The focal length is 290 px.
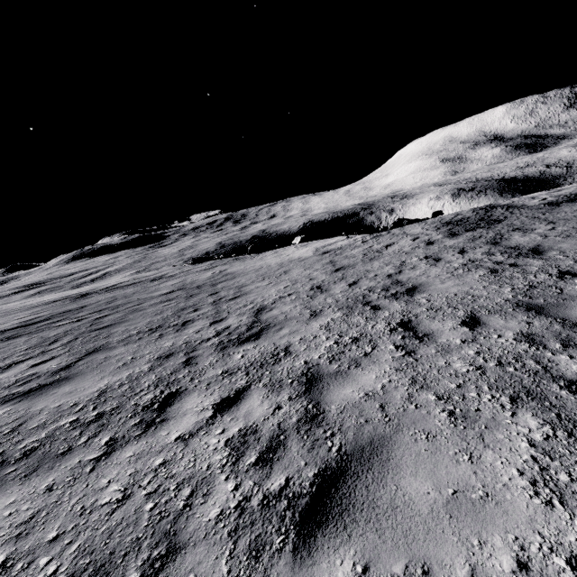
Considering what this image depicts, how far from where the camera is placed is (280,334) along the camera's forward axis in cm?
603

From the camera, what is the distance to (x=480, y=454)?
243 cm

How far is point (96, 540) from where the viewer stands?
90.6 inches

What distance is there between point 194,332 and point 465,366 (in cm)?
583

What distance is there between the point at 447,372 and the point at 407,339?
3.52ft

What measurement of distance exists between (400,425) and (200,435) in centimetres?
222

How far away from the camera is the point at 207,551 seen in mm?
2078

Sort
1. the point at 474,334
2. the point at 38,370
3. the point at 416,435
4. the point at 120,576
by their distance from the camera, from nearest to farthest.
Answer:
the point at 120,576 < the point at 416,435 < the point at 474,334 < the point at 38,370

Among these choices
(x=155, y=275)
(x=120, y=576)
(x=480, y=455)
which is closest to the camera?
(x=120, y=576)

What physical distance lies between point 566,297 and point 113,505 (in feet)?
24.1

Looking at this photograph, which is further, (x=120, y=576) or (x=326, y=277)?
(x=326, y=277)

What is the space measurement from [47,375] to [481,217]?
18.2m

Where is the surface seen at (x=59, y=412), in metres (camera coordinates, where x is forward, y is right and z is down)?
(4.41, -3.50, 1.90)

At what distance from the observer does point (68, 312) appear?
13.5m

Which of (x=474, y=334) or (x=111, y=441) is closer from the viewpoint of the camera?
(x=111, y=441)

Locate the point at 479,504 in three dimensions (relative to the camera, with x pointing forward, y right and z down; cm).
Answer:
(204, 135, 153)

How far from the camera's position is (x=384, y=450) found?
2.66m

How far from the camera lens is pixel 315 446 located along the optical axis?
9.34 ft

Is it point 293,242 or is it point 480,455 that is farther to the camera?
point 293,242

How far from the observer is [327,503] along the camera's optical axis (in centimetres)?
225

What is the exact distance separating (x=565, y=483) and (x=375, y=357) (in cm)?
237

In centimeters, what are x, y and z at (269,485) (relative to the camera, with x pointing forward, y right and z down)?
(251, -17, 171)

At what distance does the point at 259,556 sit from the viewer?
77.8 inches
